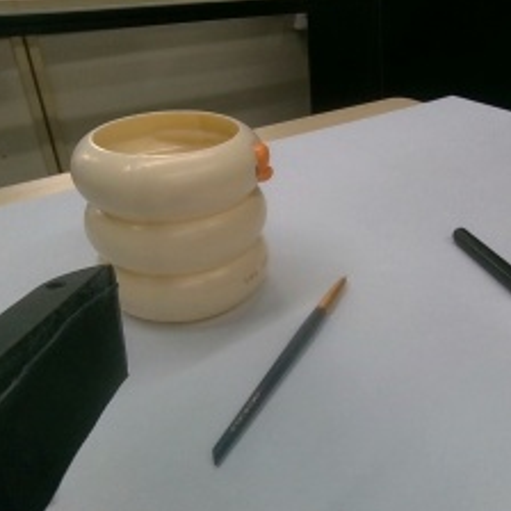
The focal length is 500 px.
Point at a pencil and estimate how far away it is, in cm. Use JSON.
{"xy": [302, 338], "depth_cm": 26.8}
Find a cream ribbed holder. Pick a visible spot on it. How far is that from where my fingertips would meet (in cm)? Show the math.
Where the fingertips would meet: pixel (352, 281), depth ~ 11.4 cm
Cream ribbed holder: pixel (169, 167), depth ~ 23.5 cm
Forward = object depth - fingertip depth = 23.5 - 11.4 = 12.1 cm
Right of the fingertips ~ -7.6 cm
Down from the fingertips ~ -4.6 cm
Total distance = sqrt(forward**2 + right**2 + down**2) = sqrt(12.1**2 + (-7.6)**2 + (-4.6)**2) = 15.0 cm
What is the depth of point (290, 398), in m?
0.239
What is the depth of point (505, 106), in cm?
120.7
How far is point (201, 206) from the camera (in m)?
0.245
